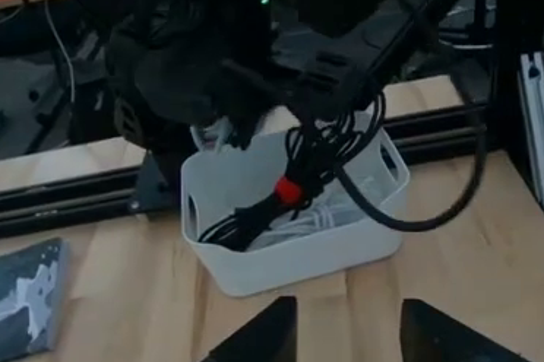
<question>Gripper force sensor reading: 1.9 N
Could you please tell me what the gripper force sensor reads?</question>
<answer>1.9 N</answer>
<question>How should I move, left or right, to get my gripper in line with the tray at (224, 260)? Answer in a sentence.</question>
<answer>To bring the tool in line with the tray at (224, 260), nudge it left.</answer>
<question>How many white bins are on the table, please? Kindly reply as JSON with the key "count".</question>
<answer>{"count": 1}</answer>
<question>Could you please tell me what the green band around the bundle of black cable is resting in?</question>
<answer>The band is red; it's in a bin.</answer>
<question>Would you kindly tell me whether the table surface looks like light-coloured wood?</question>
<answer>Yes, it does.</answer>
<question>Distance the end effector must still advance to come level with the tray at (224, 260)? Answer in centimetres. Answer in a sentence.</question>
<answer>The approach-axis offset between the TCP and the tray at (224, 260) is 26.9 centimetres.</answer>
